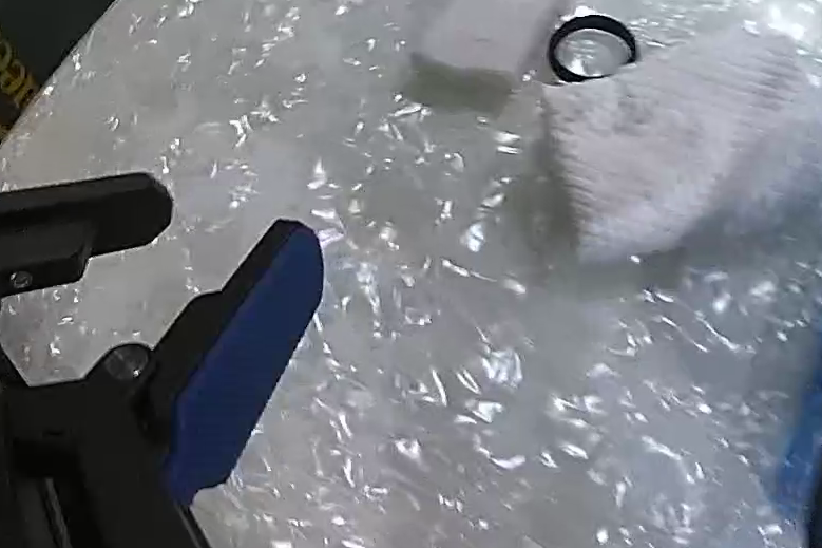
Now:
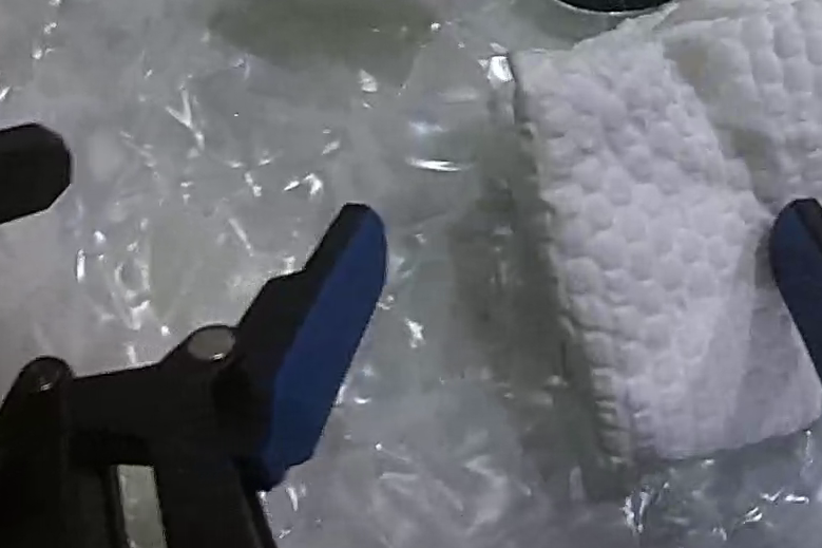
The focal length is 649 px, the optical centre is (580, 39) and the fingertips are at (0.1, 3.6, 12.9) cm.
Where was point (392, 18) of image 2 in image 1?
[494, 88]
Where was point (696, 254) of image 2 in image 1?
[618, 159]
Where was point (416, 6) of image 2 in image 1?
[506, 82]
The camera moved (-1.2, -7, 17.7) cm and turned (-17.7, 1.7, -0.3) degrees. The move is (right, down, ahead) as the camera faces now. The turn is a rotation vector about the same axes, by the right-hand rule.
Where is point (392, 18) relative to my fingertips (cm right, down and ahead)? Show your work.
In image 1: (494, 88)
Lens distortion: small
With the camera's turn undone = (494, 88) rotated by (17.7, -1.7, 0.3) degrees = (472, -116)
Disparity in y = -116 − 18 = -134 px
Pixels from centre = -116 − 39 = -155 px
Depth = (focal length × move down − pixels from centre × move ahead) / disparity = (649 × (-7) − (-155) × 17.7) / (-134) = (-4543 − (-2743.5)) / (-134) = -1799.5 / (-134) = 13.4 cm
Right of the camera = (x − centre x) × depth / focal length = (392 − 580) × 13.4 / 649 = -3.9 cm
Down from the camera = (y − centre y) × depth / focal length = (18 − 39) × 13.4 / 649 = -0.4 cm
From the fingertips = (right, down, depth) − fingertips = (-3.9, -0.4, 13.4) − (0.1, 3.6, 12.9) = (-4.0, -4.0, 0.5) cm
Would the fingertips close on that exact spot? no
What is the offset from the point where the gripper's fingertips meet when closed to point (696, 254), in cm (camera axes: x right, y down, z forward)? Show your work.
In image 1: (618, 159)
Lens distortion: small
With the camera's turn undone = (618, 159) rotated by (17.7, -1.7, 0.3) degrees = (598, -43)
Disparity in y = -43 − 254 = -297 px
Pixels from centre = -43 − 39 = -82 px
Depth = (focal length × move down − pixels from centre × move ahead) / disparity = (649 × (-7) − (-82) × 17.7) / (-297) = (-4543 − (-1451.4)) / (-297) = -3091.6 / (-297) = 10.4 cm
Right of the camera ≈ 2.0 cm
Down from the camera ≈ 3.6 cm
From the fingertips = (right, down, depth) − fingertips = (2.0, 3.6, 10.4) − (0.1, 3.6, 12.9) = (1.9, 0.0, -2.5) cm
Would the fingertips close on that exact spot? yes
